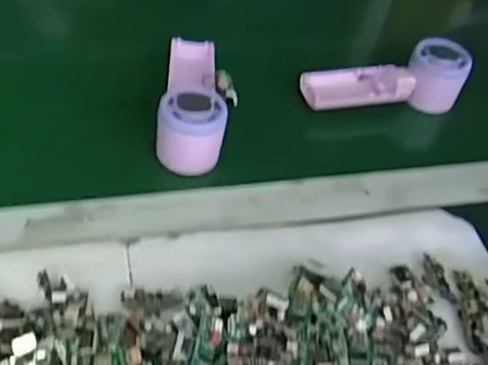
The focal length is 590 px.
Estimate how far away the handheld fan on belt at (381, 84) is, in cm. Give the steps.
Edges: (300, 75), (469, 75)
True size ≈ 16.5 cm
Size in the image = 469 - 300 = 169 px
Distance = focal length · true size / size in the image = 590 · 16.5 / 169 = 57.6 cm
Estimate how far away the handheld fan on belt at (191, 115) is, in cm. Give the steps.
Edges: (211, 41), (183, 176)
True size ≈ 12.6 cm
Size in the image = √((211 - 183)² + (176 - 41)²) = 138 px
Distance = focal length · true size / size in the image = 590 · 12.6 / 138 = 53.9 cm
